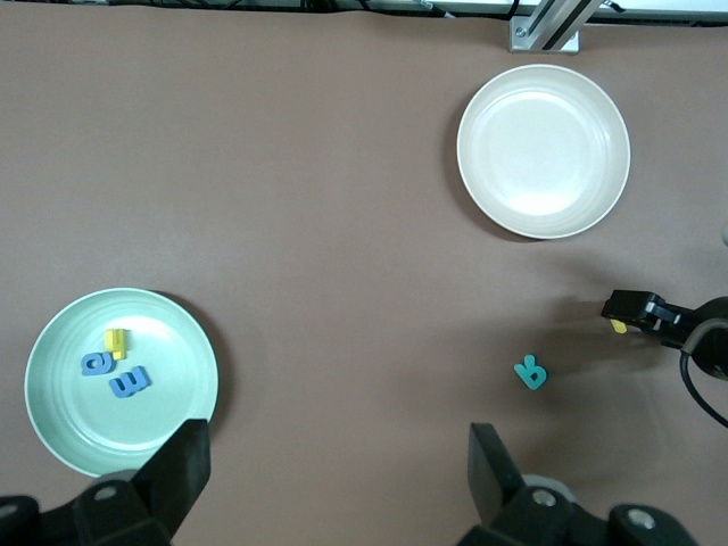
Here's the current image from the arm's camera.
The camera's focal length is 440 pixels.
The spot at pixel [415, 152] lies at roughly 51 cm from the camera.
The vector from the spot at pixel [48, 117] to the spot at pixel [189, 58] has a length of 17 cm.
The distance between the camera and the spot at pixel [249, 94] comes out to 50 cm.
